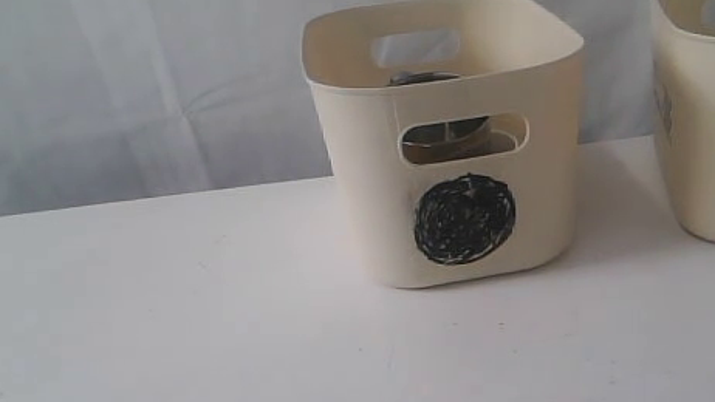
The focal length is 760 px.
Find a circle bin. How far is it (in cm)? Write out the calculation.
Pixel: (438, 217)
Endpoints: (330, 155), (578, 121)
Apparent size = sqrt((578 - 330)**2 + (155 - 121)**2) = 250 px
Actual size ~ 15.8 cm
Depth = focal length * actual size / apparent size = 760 * 15.8 / 250 = 48.0 cm
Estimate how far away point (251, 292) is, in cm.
54.5
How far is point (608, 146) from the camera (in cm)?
71.7
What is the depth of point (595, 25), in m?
0.732
